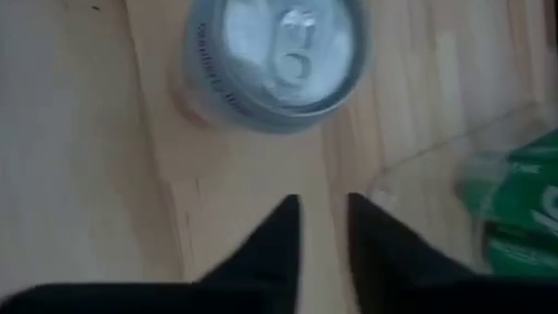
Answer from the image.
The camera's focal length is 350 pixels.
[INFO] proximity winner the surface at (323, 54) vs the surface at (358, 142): The surface at (323, 54).
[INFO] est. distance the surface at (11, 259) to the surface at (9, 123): 8 cm.
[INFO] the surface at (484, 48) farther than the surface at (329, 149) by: 5 cm.
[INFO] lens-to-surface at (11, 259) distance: 20 cm.
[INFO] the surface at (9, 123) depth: 19 cm.
